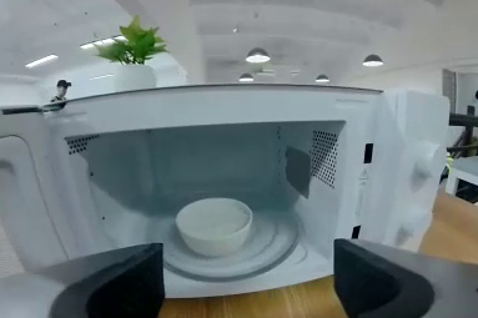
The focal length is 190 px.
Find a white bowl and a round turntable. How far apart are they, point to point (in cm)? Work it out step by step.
White bowl: pixel (214, 225), depth: about 23.3 cm
Round turntable: pixel (280, 252), depth: about 23.4 cm
Difference in the image plane: about 9.6 cm
Depth difference = 23.4 - 23.3 = 0.1 cm
Total distance = sqrt(difference in the image plane^2 + depth difference^2) = sqrt(9.6^2 + 0.1^2) = 9.6 cm
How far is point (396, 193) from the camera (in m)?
0.173
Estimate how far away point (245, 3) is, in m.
3.603
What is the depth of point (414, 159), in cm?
16.5
